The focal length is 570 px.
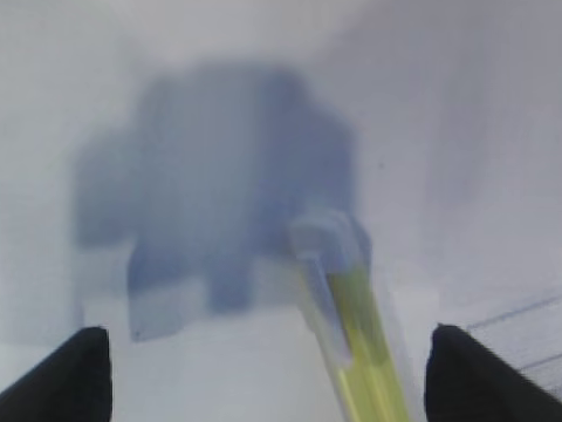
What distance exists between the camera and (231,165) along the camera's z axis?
12.8 cm

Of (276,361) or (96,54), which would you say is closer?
(96,54)

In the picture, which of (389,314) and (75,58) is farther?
(389,314)

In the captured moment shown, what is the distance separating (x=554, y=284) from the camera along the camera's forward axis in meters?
0.149

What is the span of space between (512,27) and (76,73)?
95 mm

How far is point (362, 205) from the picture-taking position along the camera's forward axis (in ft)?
0.445

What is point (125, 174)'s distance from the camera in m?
0.125

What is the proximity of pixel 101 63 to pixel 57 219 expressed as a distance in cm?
3.5

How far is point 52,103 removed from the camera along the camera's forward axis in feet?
0.389

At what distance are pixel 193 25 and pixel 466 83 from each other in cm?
6.2

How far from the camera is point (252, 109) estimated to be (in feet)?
0.412

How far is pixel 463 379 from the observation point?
102mm

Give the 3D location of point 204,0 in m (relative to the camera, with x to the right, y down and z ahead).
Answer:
(-0.016, -0.043, 0.118)

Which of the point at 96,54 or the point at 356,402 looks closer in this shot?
the point at 96,54

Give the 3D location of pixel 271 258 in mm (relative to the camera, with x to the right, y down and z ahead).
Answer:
(-2, 11, 135)

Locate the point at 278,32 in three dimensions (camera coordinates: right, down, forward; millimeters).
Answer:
(-1, -38, 123)

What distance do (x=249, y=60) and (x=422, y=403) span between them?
9.8 cm

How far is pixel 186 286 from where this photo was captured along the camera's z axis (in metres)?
0.134

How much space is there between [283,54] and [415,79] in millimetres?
30

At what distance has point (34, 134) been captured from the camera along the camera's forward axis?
4.70 inches

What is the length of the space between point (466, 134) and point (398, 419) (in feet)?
0.232
